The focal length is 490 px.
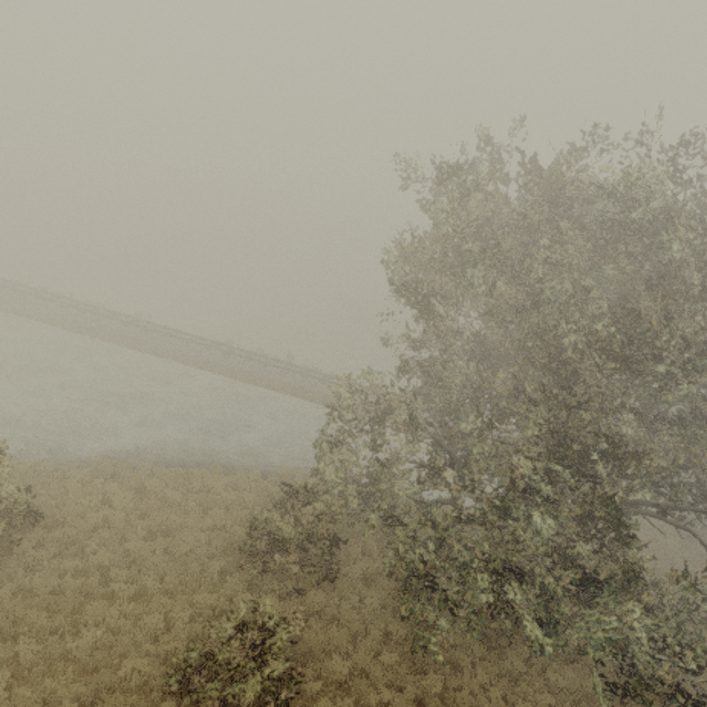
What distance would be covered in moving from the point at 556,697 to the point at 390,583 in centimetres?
580

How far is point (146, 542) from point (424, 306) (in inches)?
451

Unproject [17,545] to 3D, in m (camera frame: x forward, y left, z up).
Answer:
(14.05, 8.87, -5.16)

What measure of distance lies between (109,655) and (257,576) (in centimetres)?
411

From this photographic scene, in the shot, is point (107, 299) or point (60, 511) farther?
point (107, 299)

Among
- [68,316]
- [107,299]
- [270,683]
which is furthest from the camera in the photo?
[107,299]

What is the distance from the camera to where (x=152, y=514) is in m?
17.1

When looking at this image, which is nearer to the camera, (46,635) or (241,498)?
(46,635)

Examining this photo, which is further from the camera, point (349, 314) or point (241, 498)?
point (349, 314)

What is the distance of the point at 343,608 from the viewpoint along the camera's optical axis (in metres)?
15.1

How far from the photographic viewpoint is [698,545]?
87.0ft

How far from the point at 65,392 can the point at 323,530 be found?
17404 millimetres

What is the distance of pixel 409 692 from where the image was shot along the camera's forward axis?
1271cm

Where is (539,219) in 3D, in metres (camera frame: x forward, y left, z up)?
(12.41, -4.91, 3.50)

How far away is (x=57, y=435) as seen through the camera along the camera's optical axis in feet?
69.8

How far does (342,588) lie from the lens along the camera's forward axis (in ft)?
52.6

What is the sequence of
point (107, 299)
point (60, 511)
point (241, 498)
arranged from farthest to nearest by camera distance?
point (107, 299)
point (241, 498)
point (60, 511)

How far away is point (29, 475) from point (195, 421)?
9.19 meters

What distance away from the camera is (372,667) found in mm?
12785
